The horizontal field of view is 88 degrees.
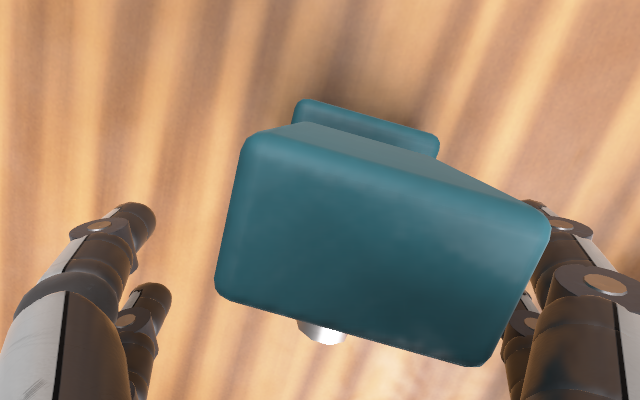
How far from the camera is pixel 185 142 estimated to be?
168mm

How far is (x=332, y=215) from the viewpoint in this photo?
4.9 centimetres

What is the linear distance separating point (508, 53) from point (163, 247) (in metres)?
0.199

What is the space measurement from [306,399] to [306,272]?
0.621ft

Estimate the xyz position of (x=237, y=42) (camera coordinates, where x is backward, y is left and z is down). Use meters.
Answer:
(-0.154, 0.039, -0.074)

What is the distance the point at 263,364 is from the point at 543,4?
233 millimetres

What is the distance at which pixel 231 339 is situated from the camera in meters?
0.197

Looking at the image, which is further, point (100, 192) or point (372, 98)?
point (100, 192)

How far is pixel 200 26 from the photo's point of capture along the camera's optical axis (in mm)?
154

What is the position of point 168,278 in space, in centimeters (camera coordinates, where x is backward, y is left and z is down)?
(-18.9, 8.7, 4.5)

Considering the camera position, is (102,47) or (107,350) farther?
(102,47)

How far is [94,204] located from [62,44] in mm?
80

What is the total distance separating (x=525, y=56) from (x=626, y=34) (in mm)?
42

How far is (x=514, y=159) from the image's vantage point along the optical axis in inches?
6.29

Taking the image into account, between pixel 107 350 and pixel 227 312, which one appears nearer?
pixel 107 350

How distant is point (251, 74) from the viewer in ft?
0.517

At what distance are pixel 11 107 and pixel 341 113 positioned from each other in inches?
6.80

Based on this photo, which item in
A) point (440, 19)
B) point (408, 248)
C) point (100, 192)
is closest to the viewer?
point (408, 248)

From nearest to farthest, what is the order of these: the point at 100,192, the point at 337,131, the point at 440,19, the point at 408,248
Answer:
the point at 408,248 < the point at 337,131 < the point at 440,19 < the point at 100,192

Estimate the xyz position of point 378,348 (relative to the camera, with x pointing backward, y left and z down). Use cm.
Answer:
(-19.2, -3.4, 8.6)

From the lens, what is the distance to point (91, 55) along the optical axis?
160 millimetres

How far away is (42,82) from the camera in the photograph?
165 mm

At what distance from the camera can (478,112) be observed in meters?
0.155
